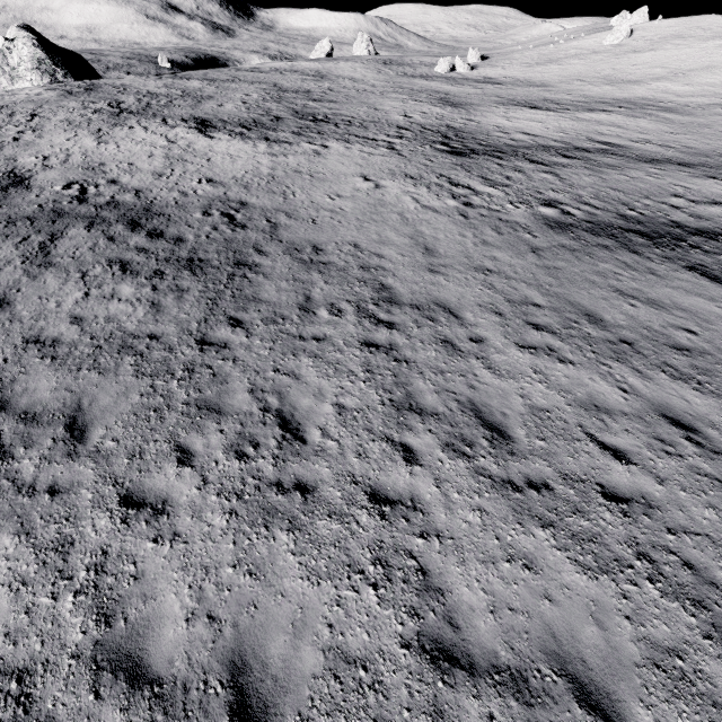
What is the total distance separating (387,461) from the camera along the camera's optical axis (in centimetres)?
670

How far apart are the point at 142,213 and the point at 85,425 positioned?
1131 centimetres

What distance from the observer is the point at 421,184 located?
760 inches

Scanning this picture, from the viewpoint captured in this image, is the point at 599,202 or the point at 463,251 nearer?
the point at 463,251

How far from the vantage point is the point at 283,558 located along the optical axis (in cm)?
540

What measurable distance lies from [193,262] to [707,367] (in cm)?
1499

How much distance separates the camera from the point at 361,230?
14469mm

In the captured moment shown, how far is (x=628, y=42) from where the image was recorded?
6131 centimetres

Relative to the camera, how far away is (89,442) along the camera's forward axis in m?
6.74

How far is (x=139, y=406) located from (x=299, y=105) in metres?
40.9

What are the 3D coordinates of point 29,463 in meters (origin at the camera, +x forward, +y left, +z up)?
(6.39, 5.86, -1.81)

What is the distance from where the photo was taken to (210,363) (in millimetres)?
8438

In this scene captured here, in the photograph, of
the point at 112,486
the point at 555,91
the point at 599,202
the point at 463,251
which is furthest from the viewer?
the point at 555,91

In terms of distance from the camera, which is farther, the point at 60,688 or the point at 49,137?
the point at 49,137

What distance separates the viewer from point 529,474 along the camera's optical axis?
662cm

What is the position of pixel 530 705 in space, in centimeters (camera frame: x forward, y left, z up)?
(432, -203, -412)

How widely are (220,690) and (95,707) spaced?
139cm

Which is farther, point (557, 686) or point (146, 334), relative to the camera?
point (146, 334)

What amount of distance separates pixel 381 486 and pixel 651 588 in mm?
4191

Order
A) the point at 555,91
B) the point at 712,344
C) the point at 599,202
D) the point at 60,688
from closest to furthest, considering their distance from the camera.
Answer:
the point at 60,688, the point at 712,344, the point at 599,202, the point at 555,91

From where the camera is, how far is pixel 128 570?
5.20m

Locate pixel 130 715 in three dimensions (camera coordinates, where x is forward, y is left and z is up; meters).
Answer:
(4.12, 2.63, -4.05)

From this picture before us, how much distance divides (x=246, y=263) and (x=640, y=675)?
12776 mm
